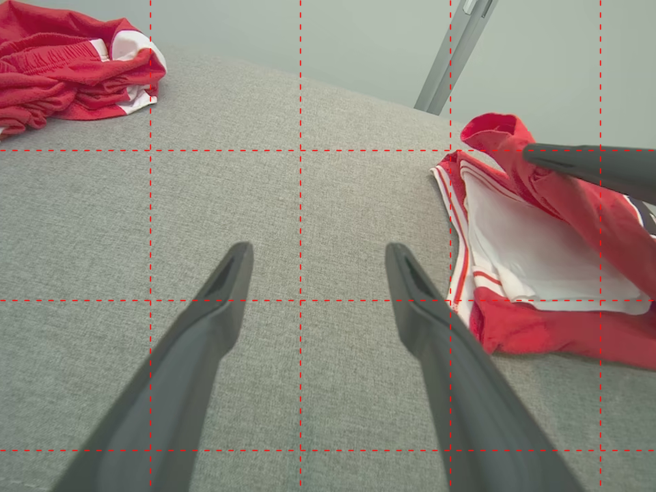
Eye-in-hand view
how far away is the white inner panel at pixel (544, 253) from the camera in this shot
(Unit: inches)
9.5 inches
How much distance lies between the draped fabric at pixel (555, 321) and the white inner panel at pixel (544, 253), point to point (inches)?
1.9 inches
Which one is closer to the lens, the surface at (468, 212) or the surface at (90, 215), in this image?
the surface at (90, 215)
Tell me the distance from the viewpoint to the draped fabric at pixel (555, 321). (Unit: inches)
8.5 inches
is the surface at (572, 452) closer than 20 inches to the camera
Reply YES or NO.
YES
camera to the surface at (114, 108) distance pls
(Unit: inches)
10.3 inches
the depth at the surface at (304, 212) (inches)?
9.5 inches
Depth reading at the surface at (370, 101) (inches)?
16.8 inches
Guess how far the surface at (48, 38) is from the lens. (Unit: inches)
10.7 inches
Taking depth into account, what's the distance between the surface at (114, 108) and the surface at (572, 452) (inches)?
15.6 inches
